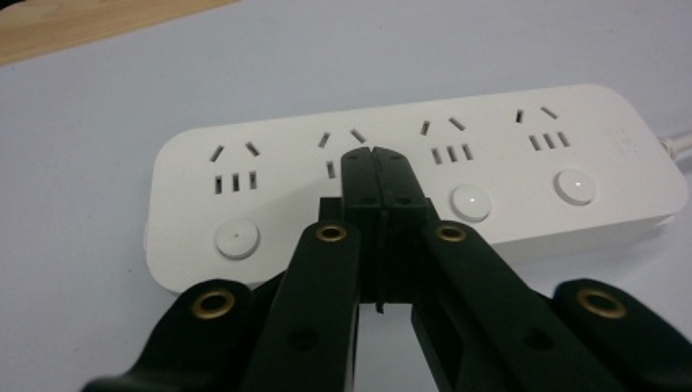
Relative to the camera, is the strip seen at (446,175) nearer than the point at (421,337)? Yes or no? -> No.
How far from the camera would you say the point at (433,90) is? -> ~8 inches.
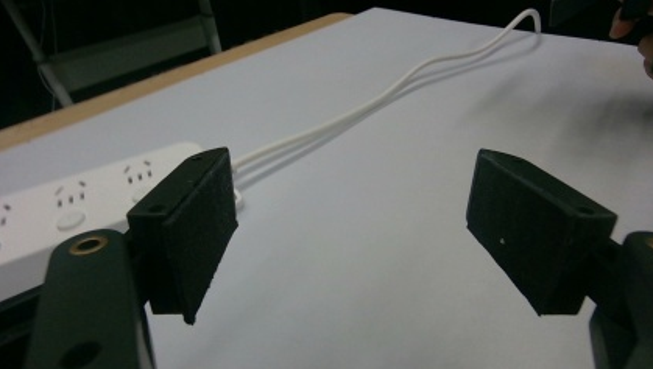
Relative to the camera, is the point at (635,94) nearer than the point at (262,254)? Yes or no? -> No.
How far from the camera would you say the strip seen at (67,209) is? -> ~8 inches.
